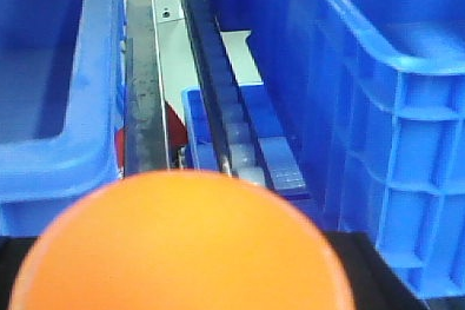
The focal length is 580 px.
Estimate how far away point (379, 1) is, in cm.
70.3
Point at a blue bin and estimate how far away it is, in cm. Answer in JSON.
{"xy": [400, 97], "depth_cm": 28.5}
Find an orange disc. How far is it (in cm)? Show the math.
Position in the image: (180, 294)
Edges: (13, 292), (350, 292)
Span in pixels = 350 - 13 = 337 px
True span ≈ 4.7 cm
Depth = focal length · true span / span in pixels = 580 · 4.7 / 337 = 8.1 cm
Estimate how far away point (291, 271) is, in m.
0.082
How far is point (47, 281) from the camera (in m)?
0.082
